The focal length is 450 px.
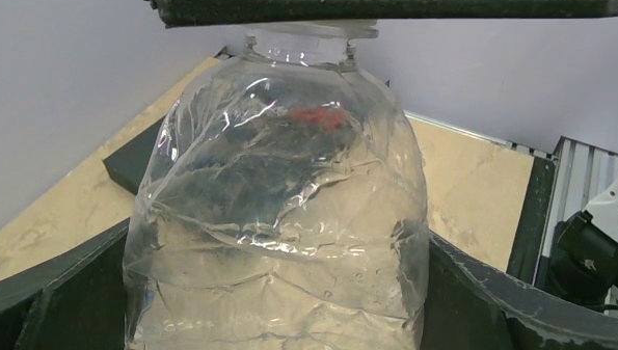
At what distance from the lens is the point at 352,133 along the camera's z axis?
9.6 centimetres

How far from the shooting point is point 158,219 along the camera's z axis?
99 millimetres

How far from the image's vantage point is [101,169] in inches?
30.31

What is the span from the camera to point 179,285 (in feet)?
0.333

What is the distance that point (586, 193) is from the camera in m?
0.728

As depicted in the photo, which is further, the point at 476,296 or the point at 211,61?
the point at 211,61

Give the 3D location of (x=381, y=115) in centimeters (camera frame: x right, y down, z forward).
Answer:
(1.6, -1.3, 10.0)

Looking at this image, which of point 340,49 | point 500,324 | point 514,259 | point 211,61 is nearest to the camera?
point 500,324

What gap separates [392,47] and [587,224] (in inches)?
18.36

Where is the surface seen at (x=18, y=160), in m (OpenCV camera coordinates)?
(-0.448, -0.022, 0.673)

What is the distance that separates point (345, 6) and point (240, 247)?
0.176 ft

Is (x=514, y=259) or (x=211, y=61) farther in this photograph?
(x=211, y=61)

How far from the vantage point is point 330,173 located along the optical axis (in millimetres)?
96

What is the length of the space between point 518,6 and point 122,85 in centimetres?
83.1

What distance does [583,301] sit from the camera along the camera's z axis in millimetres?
579

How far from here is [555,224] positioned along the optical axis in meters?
0.686

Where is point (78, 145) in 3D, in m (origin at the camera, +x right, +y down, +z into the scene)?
(-0.402, -0.051, 0.765)

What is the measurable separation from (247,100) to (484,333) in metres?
0.064

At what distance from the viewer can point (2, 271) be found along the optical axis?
0.638 meters

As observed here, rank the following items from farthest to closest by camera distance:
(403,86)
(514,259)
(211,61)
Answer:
1. (211,61)
2. (403,86)
3. (514,259)

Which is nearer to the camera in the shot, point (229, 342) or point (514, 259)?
point (229, 342)

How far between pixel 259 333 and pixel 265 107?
0.049 meters

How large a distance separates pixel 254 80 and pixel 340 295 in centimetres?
5.0
